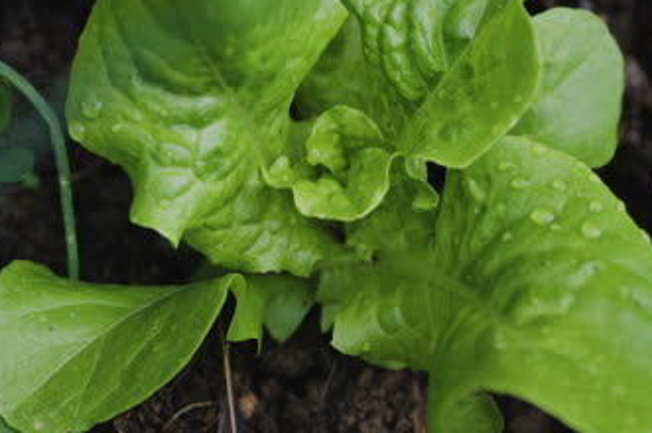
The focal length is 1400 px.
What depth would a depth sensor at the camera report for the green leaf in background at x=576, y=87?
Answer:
0.323 m
